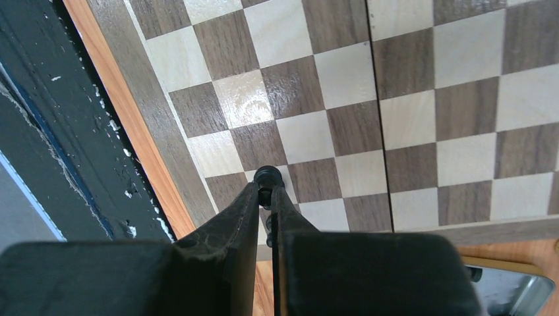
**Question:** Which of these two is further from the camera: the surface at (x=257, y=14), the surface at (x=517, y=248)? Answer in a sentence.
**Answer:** I'd go with the surface at (x=517, y=248).

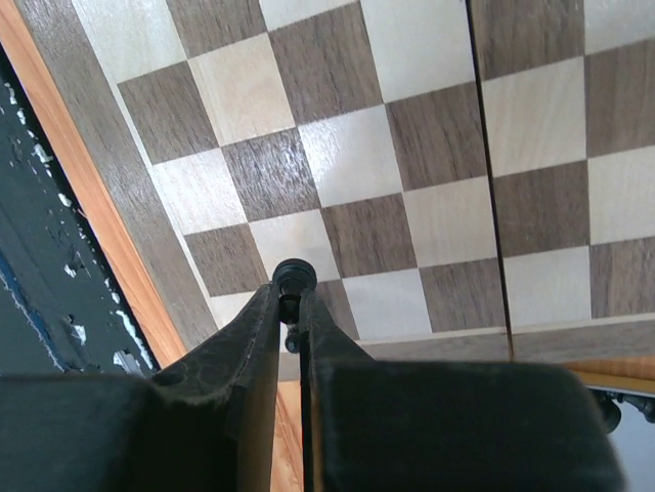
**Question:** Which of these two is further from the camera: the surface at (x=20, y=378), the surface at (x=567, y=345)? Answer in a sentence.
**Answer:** I'd go with the surface at (x=567, y=345).

